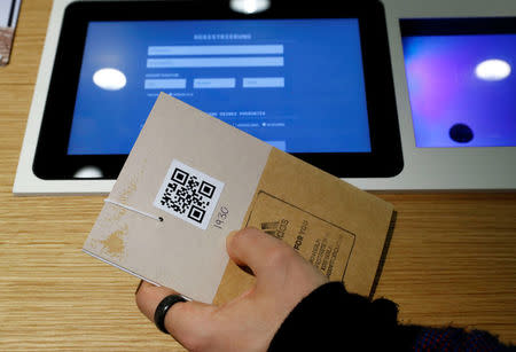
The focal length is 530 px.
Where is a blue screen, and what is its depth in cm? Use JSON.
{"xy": [226, 80], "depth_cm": 38.3}
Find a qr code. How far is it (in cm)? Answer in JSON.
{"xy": [188, 194], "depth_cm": 30.5}
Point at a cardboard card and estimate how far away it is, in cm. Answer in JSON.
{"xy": [226, 198], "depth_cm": 31.0}
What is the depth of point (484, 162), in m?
0.368
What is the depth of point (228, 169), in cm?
31.6
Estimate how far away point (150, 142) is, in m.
0.311
